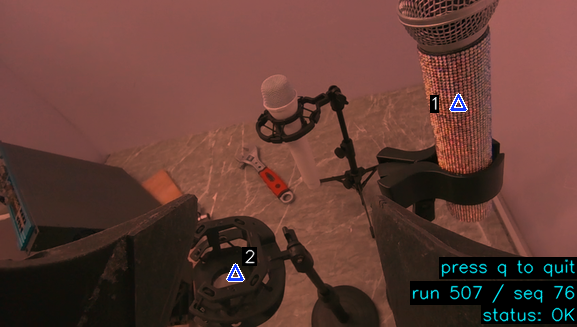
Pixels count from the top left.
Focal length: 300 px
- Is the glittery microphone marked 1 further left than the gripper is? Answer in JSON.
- {"value": false}
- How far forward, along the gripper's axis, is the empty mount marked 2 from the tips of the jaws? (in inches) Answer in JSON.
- {"value_in": 1.1}
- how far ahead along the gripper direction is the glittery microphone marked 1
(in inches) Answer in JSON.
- {"value_in": 2.7}
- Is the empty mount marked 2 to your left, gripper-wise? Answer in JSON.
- {"value": true}
